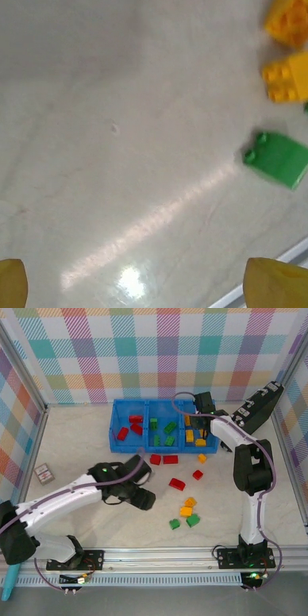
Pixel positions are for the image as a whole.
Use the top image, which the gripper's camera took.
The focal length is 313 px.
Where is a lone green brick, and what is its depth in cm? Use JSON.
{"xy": [279, 158], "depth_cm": 22.5}
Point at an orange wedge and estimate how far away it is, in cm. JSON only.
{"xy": [295, 11], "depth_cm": 21.5}
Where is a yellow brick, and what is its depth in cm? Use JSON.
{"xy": [303, 71], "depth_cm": 21.0}
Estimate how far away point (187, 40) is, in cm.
22.7
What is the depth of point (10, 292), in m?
0.08
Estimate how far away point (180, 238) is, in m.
0.24
